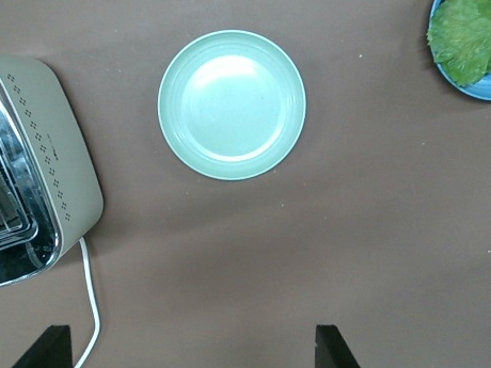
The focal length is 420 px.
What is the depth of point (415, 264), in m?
0.624
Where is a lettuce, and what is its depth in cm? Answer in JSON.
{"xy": [475, 33], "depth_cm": 52.1}
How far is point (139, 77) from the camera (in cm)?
57.4
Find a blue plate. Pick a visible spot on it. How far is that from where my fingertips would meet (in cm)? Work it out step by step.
Where the fingertips would meet: at (195, 333), depth: about 16.4 cm
Blue plate: at (231, 93), depth: about 57.1 cm
Ahead = object depth - fingertip depth = 57.1 - 16.4 = 40.7 cm
Right of the fingertips: about 2.4 cm
Down from the fingertips: about -17.8 cm
Straight-line distance = sqrt(ahead^2 + right^2 + down^2) = sqrt(40.7^2 + 2.4^2 + (-17.8)^2) = 44.5 cm
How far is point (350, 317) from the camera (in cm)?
64.1
